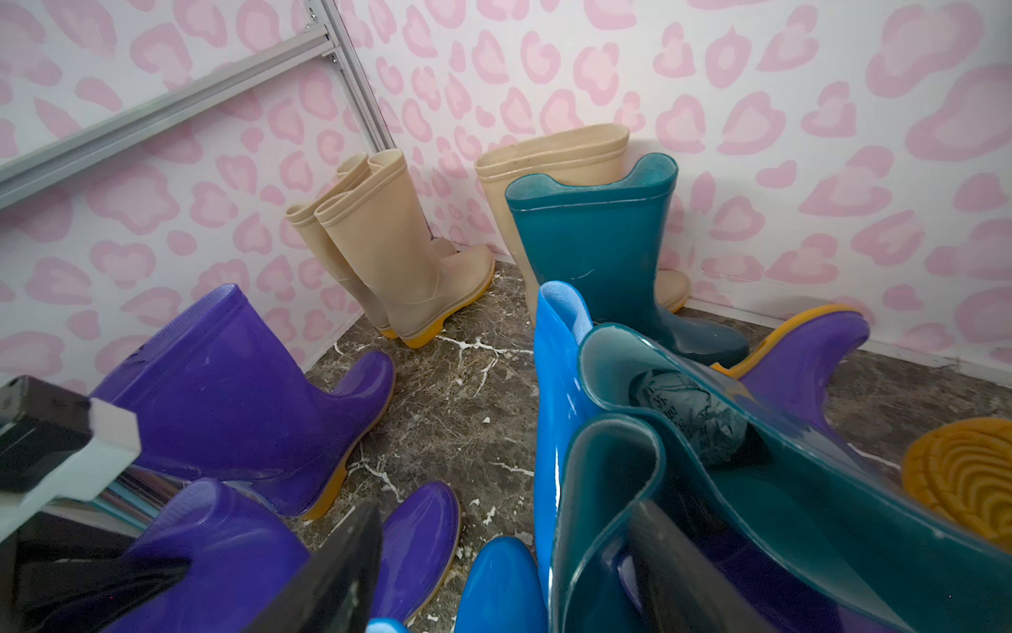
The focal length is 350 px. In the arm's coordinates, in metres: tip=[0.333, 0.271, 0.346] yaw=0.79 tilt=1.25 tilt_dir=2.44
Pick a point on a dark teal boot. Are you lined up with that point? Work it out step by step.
Dark teal boot: pixel (592, 231)
Going straight down, the gripper lands at: (545, 577)
Gap right in the picture ≈ 0.062 m
Gap up in the picture ≈ 0.267 m
Picture right, in the arm's axes = (cos(yaw), sin(yaw)) = (cos(0.79), sin(0.79)) = (0.704, 0.710)
Picture up, in the arm's axes = (-sin(yaw), cos(yaw)) = (-0.710, 0.704)
Move = gap right × picture right + gap up × picture up = 0.062 × (0.704, 0.710) + 0.267 × (-0.710, 0.704) = (-0.146, 0.232) m
New position = tip + move = (0.333, 0.271) + (-0.146, 0.232) = (0.187, 0.503) m
Length of the move = √((-0.146)² + 0.232²) = 0.274 m
Lined up (within 0.02 m)? 0.274 ≥ 0.02, so no
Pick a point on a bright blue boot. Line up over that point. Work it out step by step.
Bright blue boot: pixel (500, 601)
Going straight down, the gripper lands at: (545, 577)
Gap right in the picture ≈ -0.076 m
Gap up in the picture ≈ 0.025 m (measured parallel to the ground, though from here the point appears below the landing spot)
Picture right, in the arm's axes = (cos(yaw), sin(yaw)) = (cos(0.79), sin(0.79)) = (0.704, 0.710)
Picture up, in the arm's axes = (-sin(yaw), cos(yaw)) = (-0.710, 0.704)
Move = gap right × picture right + gap up × picture up = -0.076 × (0.704, 0.710) + 0.025 × (-0.710, 0.704) = (-0.071, -0.036) m
New position = tip + move = (0.333, 0.271) + (-0.071, -0.036) = (0.262, 0.235) m
Length of the move = √((-0.071)² + (-0.036)²) = 0.080 m
Lined up already (within 0.02 m)? 0.080 ≥ 0.02, so no
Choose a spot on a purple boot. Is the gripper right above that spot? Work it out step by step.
Purple boot: pixel (237, 420)
Going straight down, the gripper lands at: (545, 577)
Gap right in the picture ≈ -0.320 m
Gap up in the picture ≈ 0.152 m
Picture right, in the arm's axes = (cos(yaw), sin(yaw)) = (cos(0.79), sin(0.79)) = (0.704, 0.710)
Picture up, in the arm's axes = (-sin(yaw), cos(yaw)) = (-0.710, 0.704)
Move = gap right × picture right + gap up × picture up = -0.320 × (0.704, 0.710) + 0.152 × (-0.710, 0.704) = (-0.333, -0.120) m
New position = tip + move = (0.333, 0.271) + (-0.333, -0.120) = (0.000, 0.151) m
Length of the move = √((-0.333)² + (-0.120)²) = 0.354 m
Lined up (within 0.02 m)? 0.354 ≥ 0.02, so no
